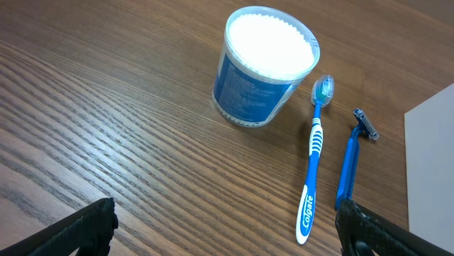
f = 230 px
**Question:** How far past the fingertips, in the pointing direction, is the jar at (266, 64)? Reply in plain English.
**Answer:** It's 11 centimetres.

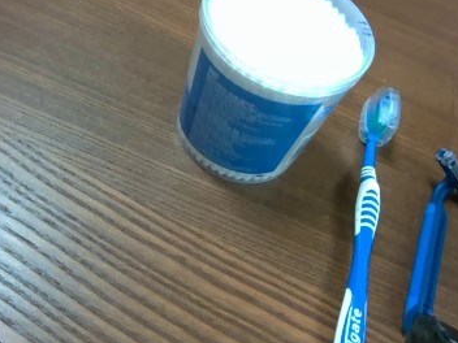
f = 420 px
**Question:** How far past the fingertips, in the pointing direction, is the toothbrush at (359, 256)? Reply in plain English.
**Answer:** It's 11 centimetres.

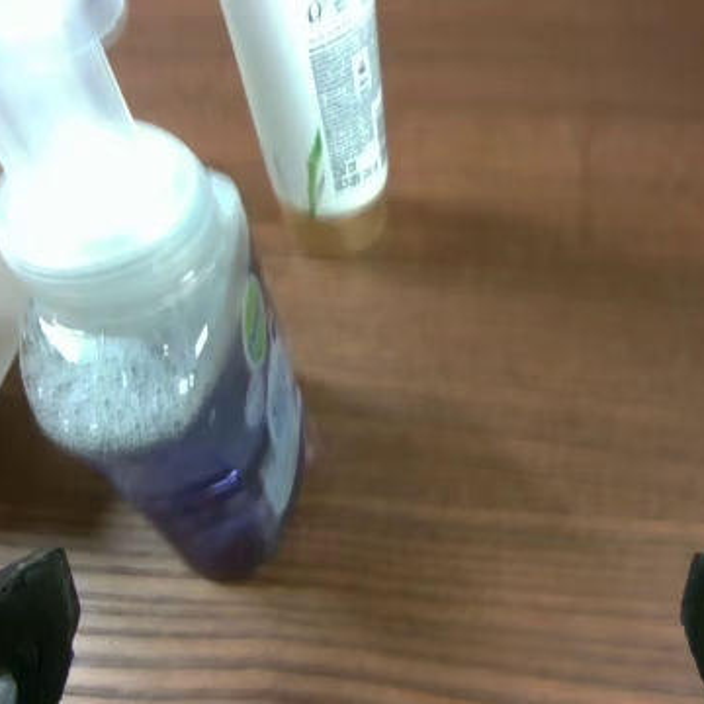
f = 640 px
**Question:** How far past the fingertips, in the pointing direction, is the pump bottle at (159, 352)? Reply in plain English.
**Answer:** It's 4 centimetres.

